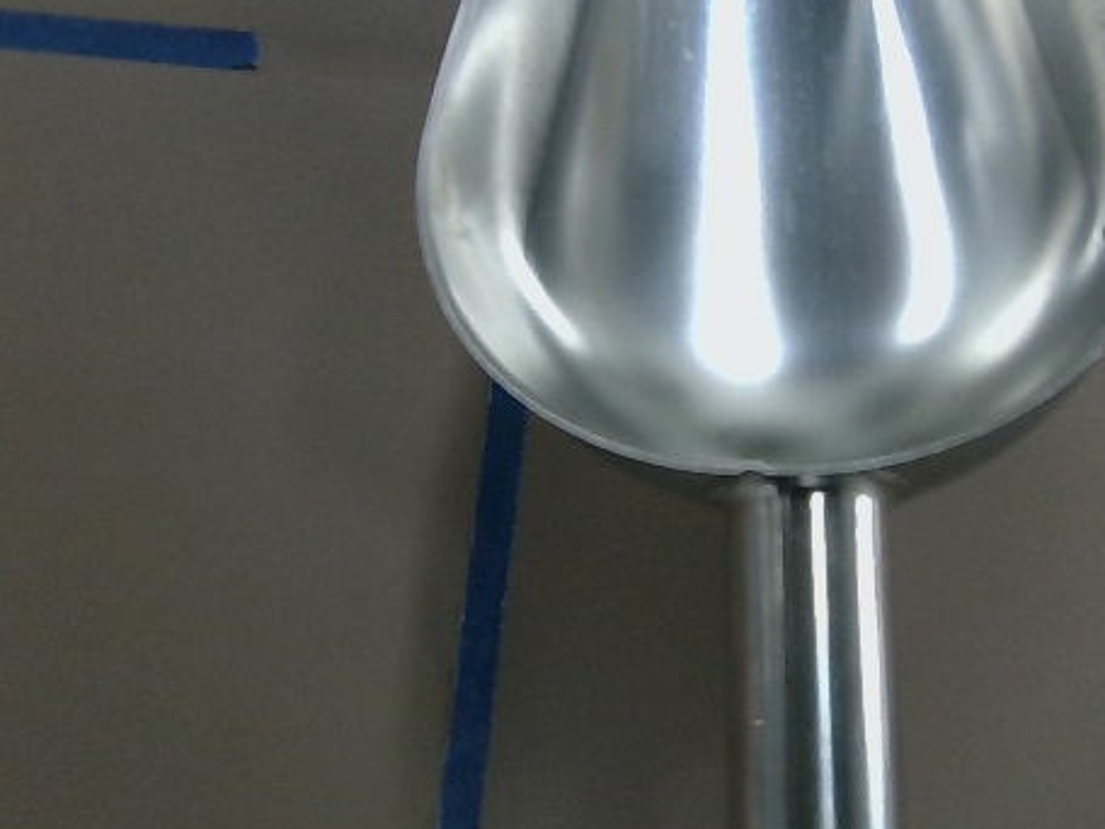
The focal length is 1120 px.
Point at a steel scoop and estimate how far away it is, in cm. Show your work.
Location: (808, 163)
Edge pixels: (419, 169), (1055, 392)
Span in pixels = √((1055 - 419)² + (392 - 169)²) = 674 px
Actual span ≈ 8.8 cm
Depth = focal length · actual span / span in pixels = 1120 · 8.8 / 674 = 14.6 cm
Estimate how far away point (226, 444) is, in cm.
26.8
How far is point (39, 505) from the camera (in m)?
0.266
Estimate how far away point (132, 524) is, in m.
0.266
